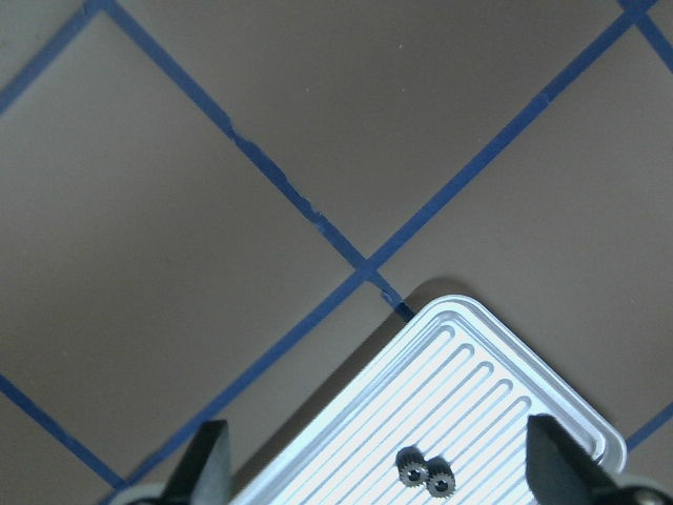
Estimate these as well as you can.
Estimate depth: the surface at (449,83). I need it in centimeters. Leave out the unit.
31.5
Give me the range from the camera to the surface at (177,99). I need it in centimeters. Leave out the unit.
31.1
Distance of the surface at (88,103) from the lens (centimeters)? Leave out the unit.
31.0
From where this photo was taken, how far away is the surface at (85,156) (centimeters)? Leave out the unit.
31.6
